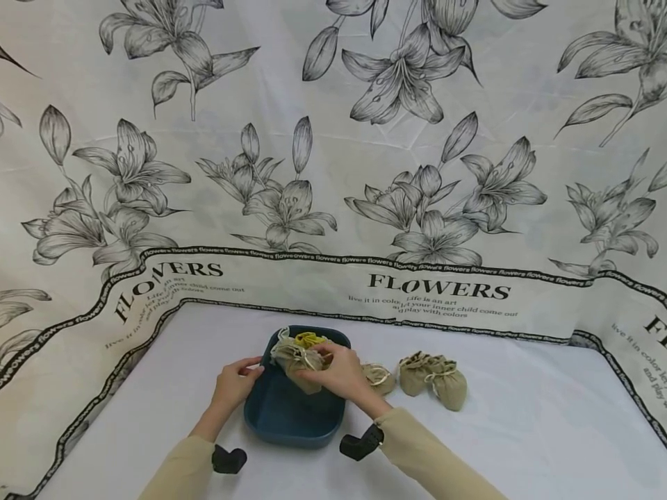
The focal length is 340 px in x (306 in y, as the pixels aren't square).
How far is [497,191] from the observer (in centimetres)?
55.7

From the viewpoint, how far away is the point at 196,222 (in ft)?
2.148

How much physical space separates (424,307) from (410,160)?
382 millimetres

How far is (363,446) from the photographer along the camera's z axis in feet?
1.458

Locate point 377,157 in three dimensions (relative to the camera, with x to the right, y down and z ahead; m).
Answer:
(0.069, -0.164, 0.532)

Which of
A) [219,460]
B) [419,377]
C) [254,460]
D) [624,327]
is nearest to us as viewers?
[219,460]

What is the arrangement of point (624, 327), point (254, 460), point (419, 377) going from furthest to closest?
point (624, 327) > point (419, 377) > point (254, 460)

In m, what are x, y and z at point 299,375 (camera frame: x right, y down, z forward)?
(-0.055, 0.225, 0.542)

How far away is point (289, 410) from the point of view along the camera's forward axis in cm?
61.2

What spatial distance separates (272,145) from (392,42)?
9.30 inches

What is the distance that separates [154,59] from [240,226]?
0.312 m

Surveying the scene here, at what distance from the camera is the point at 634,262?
0.633m

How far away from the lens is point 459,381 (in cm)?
61.0

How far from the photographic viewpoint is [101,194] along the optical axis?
55.8cm

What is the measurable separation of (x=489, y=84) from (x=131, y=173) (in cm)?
57.3

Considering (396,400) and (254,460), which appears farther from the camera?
(396,400)

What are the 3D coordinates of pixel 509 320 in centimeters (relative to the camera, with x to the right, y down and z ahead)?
(39.3, 17.5, 74.4)

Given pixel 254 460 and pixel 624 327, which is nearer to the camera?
pixel 254 460

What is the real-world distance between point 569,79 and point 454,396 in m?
0.584

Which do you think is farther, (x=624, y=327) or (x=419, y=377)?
(x=624, y=327)

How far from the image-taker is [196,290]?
2.605 ft

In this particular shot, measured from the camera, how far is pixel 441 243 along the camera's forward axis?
0.633 metres

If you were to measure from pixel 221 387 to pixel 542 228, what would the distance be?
62.2 centimetres
